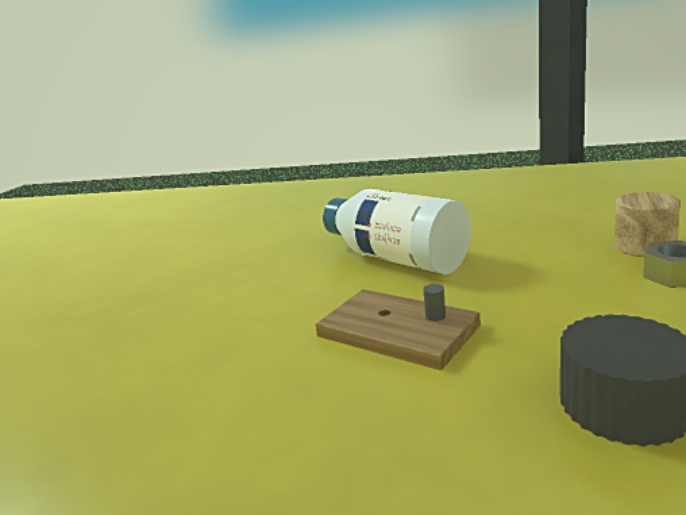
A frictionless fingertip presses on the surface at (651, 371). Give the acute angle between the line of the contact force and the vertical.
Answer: 0 deg.
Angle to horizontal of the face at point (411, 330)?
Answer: 0 deg.
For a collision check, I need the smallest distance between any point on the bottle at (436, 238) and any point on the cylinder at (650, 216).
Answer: 10.0 cm.
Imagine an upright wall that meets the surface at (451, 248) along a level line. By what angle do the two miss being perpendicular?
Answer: 90 deg.
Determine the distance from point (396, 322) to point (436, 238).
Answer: 7.9 cm.
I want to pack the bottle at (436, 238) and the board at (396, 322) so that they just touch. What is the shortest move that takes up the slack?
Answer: 3.9 cm.
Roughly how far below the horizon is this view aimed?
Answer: 22 deg.
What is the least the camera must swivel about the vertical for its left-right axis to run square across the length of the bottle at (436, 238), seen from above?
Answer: 43 deg.
